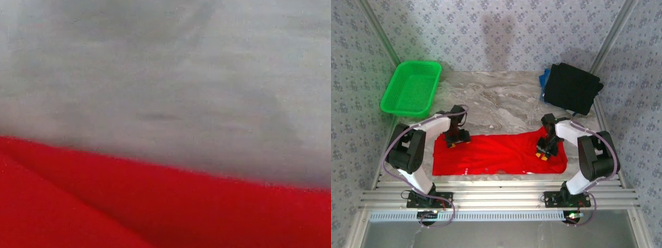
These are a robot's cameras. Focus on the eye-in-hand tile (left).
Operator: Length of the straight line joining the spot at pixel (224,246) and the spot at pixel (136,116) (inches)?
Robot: 1.2 inches
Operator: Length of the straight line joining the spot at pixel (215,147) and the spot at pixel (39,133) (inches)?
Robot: 1.2 inches
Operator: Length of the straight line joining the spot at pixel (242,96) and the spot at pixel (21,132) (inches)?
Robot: 1.5 inches
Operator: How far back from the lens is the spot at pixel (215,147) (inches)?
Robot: 3.1 inches
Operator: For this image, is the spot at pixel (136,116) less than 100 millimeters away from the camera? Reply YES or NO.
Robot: YES
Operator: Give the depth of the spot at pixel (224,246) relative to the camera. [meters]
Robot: 0.082 meters
